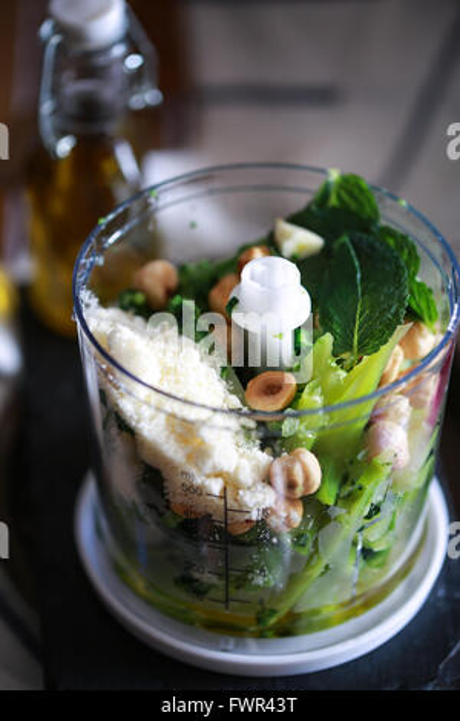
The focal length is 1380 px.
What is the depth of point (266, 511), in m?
0.424
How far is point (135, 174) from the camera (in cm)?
62.1
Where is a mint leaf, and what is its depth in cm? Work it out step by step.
Pixel: (362, 295)
Edge pixels: (356, 359), (368, 237)
Apparent span = sqrt((368 - 356)**2 + (359 - 237)**2) = 123 px
Real span ~ 4.1 cm
Depth = focal length * real span / apparent span = 1380 * 4.1 / 123 = 46.0 cm
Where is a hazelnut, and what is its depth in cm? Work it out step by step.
Pixel: (296, 474)
Edge pixels: (272, 485), (318, 464)
Apparent span = sqrt((318 - 272)**2 + (485 - 464)**2) = 51 px
Real span ~ 1.5 cm
Depth = focal length * real span / apparent span = 1380 * 1.5 / 51 = 40.6 cm
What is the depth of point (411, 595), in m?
0.485
